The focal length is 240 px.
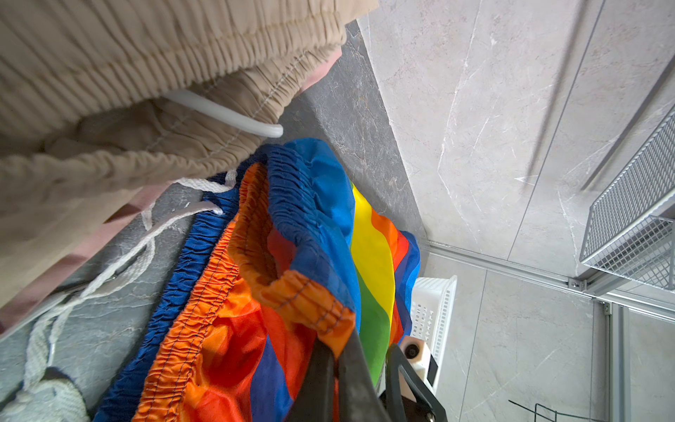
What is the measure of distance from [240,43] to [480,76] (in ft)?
1.091

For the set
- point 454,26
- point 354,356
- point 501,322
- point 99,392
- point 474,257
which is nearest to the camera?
point 354,356

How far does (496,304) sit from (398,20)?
0.801 metres

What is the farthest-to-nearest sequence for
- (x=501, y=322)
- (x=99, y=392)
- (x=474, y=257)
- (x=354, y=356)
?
(x=474, y=257) > (x=501, y=322) > (x=99, y=392) > (x=354, y=356)

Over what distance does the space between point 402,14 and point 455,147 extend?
229mm

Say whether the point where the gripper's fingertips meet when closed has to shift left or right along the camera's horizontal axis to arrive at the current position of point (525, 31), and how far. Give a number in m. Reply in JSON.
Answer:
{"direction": "right", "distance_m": 0.199}

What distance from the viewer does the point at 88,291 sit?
120 millimetres

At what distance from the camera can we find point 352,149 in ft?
1.035

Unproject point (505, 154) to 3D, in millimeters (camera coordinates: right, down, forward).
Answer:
(282, -74, 394)

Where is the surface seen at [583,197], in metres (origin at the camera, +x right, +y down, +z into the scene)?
(0.423, -0.007, 0.404)

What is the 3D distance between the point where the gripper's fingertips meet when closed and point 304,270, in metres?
0.033

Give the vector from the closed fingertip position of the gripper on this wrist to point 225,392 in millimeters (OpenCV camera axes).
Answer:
(-76, 72, 68)

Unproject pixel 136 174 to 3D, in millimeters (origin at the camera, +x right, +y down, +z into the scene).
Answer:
(-56, -7, 66)

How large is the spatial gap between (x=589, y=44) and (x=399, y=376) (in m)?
0.351

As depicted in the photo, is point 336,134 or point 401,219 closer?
point 336,134

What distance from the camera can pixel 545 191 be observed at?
429mm

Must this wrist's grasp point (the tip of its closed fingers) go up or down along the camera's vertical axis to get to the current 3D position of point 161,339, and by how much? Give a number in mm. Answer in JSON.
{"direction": "down", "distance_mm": 31}

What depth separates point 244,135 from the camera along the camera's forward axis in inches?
3.98

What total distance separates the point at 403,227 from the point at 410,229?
0.069 m

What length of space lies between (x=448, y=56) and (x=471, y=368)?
0.790 meters

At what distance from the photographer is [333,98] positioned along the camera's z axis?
26.6cm

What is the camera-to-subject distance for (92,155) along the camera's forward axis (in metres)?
0.054

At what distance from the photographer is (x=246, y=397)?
0.548 ft

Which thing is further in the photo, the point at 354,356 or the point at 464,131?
the point at 464,131

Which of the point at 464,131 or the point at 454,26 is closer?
the point at 454,26

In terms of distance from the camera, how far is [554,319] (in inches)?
26.15

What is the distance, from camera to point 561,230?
1.655ft
